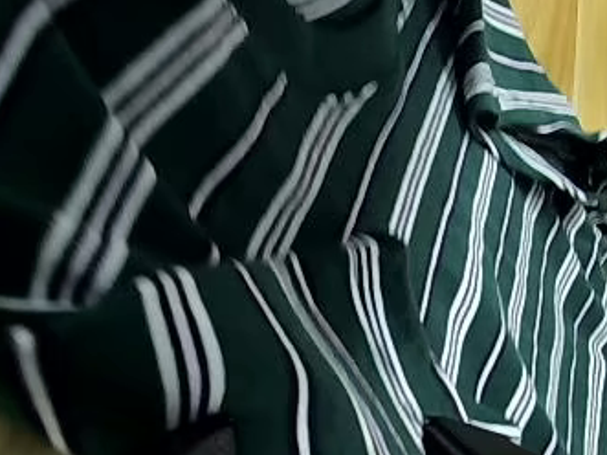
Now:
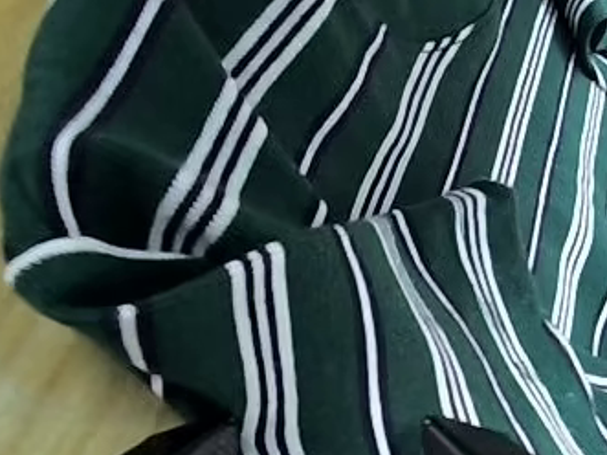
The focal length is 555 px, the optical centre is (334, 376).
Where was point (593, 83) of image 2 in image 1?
[487, 152]
